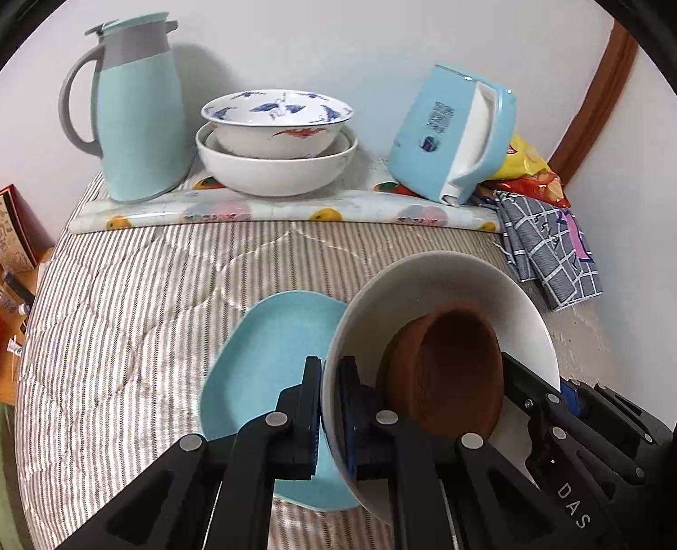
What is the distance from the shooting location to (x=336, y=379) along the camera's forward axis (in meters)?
0.10

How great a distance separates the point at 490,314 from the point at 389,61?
409mm

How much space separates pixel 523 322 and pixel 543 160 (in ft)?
1.56

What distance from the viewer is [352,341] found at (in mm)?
111

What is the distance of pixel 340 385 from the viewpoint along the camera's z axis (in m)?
0.09

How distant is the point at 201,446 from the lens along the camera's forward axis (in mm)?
58

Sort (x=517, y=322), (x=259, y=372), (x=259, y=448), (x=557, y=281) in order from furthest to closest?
(x=557, y=281) → (x=259, y=372) → (x=517, y=322) → (x=259, y=448)

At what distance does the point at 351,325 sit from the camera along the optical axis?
0.340 ft

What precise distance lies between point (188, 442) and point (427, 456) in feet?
0.21

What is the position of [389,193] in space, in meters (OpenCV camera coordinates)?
(0.069, -0.111, 0.362)

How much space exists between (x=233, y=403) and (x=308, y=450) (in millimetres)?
133

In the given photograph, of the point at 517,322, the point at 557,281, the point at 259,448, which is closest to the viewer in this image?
the point at 259,448

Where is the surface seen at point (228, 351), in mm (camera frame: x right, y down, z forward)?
(-75, 52, 174)

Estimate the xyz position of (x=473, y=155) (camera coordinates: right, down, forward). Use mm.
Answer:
(172, -155, 300)

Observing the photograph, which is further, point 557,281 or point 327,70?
point 327,70

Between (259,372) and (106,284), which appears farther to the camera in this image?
(106,284)

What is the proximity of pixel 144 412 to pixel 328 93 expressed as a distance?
0.47 metres

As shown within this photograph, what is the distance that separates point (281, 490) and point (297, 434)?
0.11 metres

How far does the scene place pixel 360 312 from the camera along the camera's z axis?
0.11 meters

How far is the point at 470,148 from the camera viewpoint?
0.986 ft

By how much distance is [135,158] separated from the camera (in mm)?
238

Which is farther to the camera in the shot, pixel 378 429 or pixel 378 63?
pixel 378 63

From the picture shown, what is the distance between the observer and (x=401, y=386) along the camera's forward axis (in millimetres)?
95
